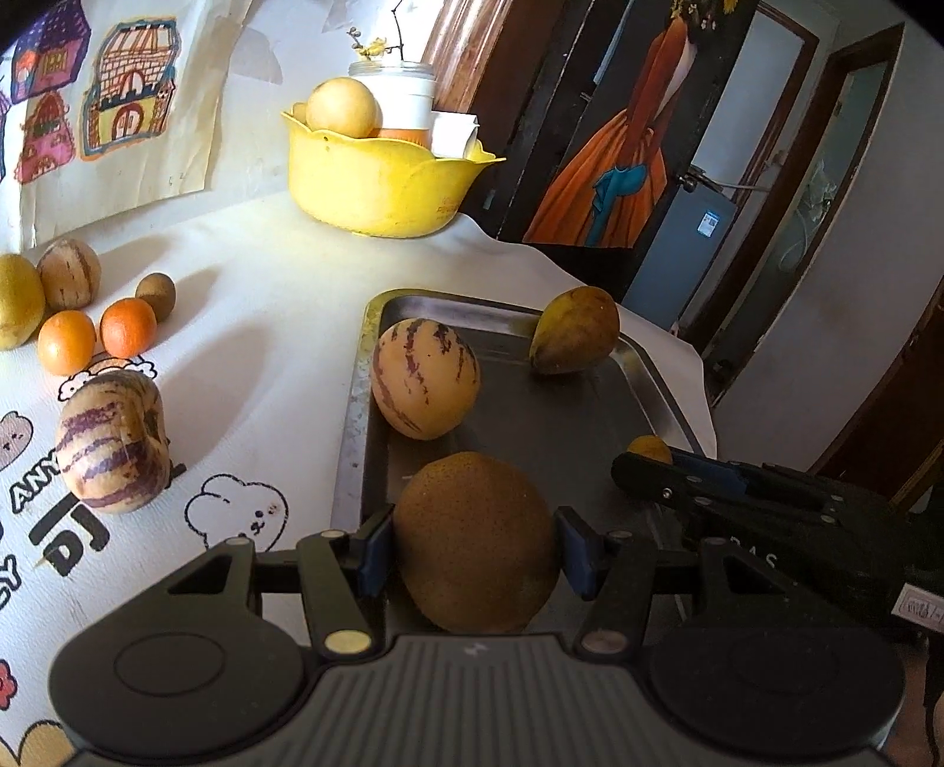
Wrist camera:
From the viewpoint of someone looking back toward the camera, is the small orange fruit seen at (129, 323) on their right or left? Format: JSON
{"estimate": "right"}
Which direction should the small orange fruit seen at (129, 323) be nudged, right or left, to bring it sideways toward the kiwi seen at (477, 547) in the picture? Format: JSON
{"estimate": "right"}
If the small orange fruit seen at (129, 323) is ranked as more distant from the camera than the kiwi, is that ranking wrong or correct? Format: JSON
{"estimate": "correct"}
